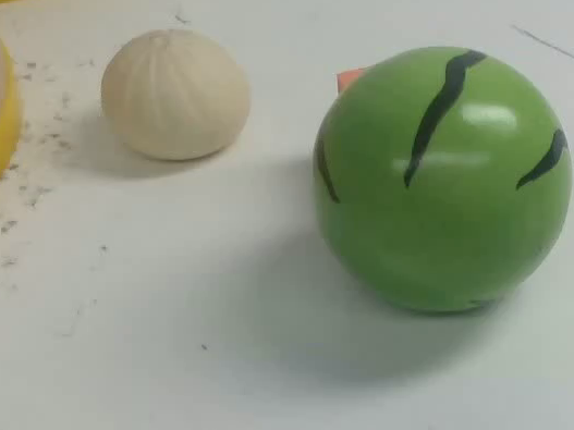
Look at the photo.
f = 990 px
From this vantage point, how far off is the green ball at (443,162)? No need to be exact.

10 inches

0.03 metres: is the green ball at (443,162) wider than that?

yes

